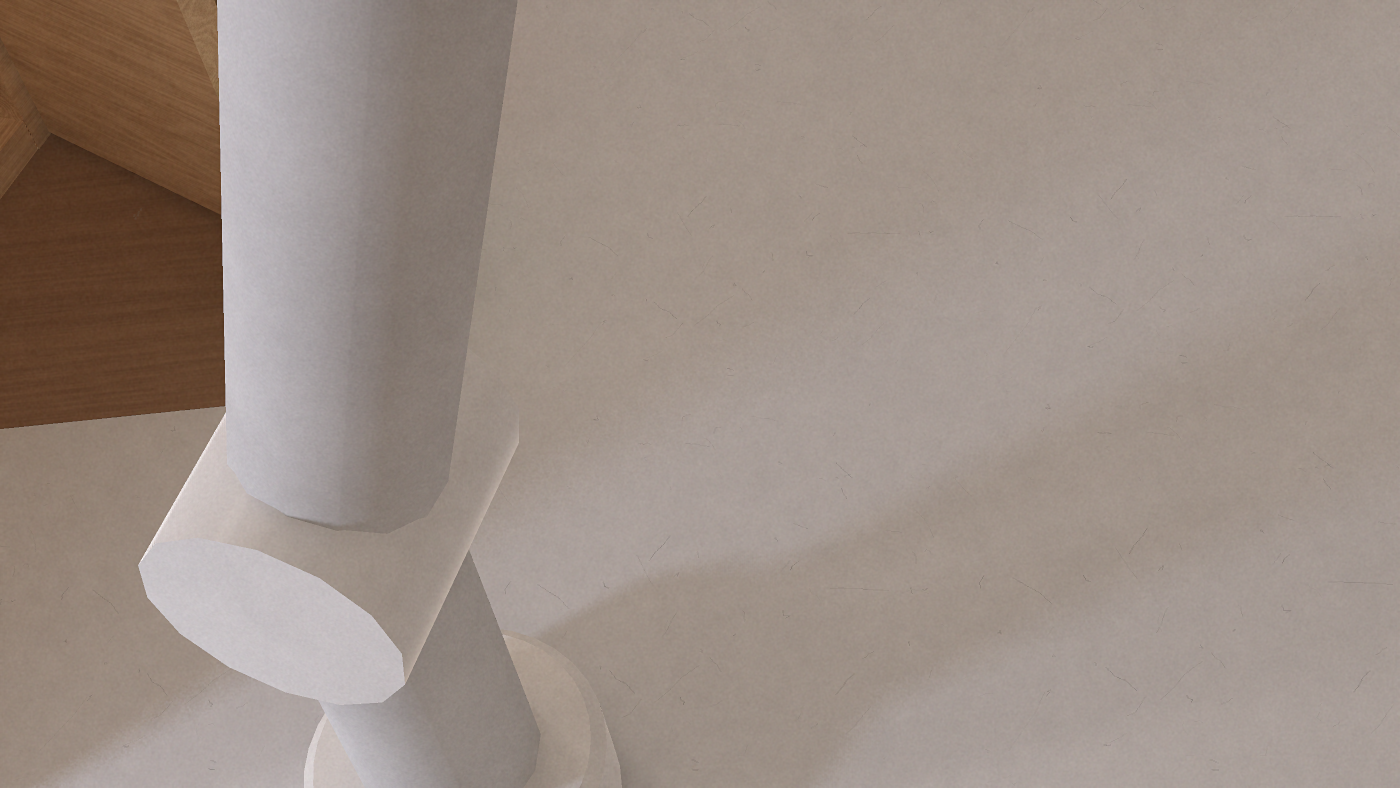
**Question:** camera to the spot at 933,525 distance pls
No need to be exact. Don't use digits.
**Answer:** Seventy-one centimetres.

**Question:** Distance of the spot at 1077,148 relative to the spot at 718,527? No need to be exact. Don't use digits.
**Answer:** Twenty-one centimetres.

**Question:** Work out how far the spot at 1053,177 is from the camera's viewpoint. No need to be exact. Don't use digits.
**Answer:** Eighty centimetres.

